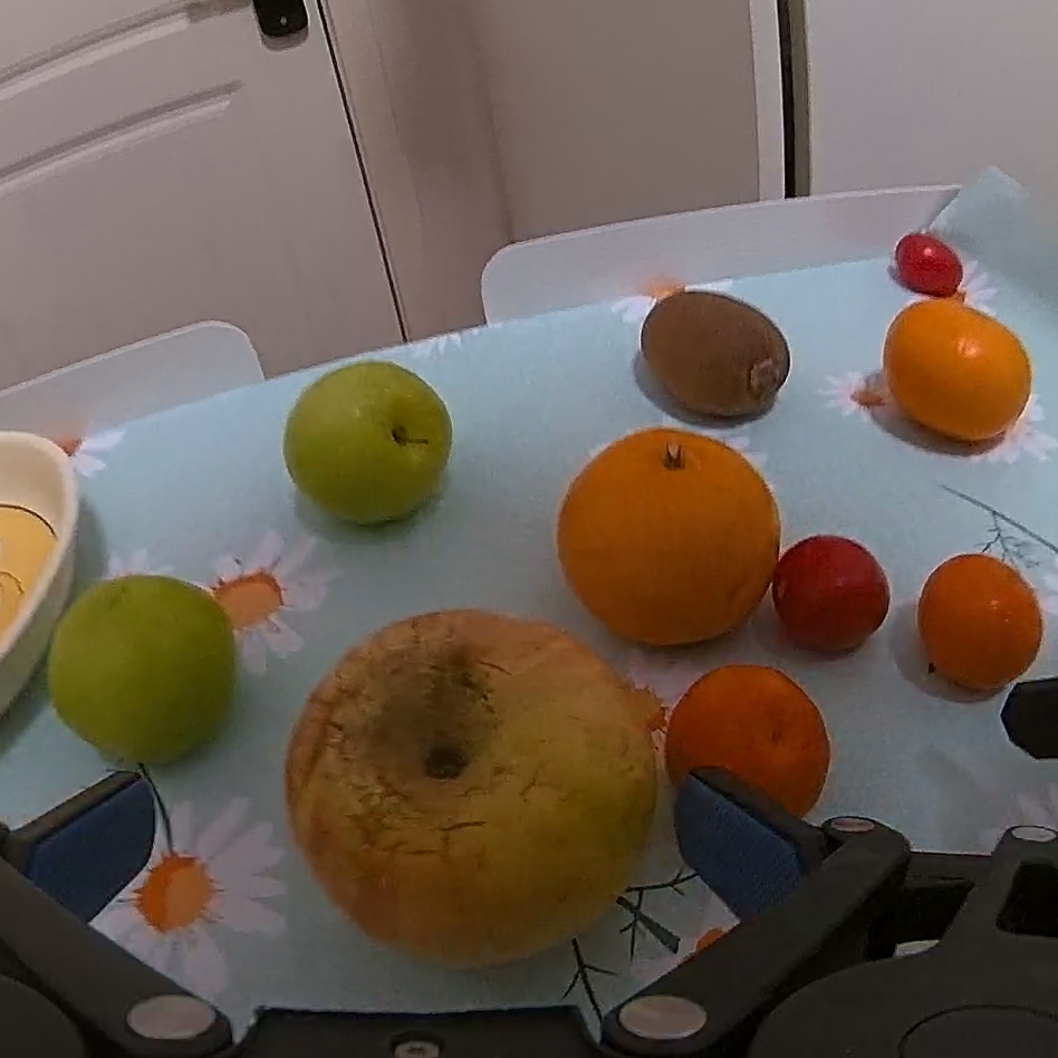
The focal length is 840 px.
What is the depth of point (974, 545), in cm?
22.4
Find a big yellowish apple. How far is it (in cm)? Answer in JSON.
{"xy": [469, 765], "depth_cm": 14.2}
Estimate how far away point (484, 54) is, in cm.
93.5
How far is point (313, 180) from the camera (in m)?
1.082
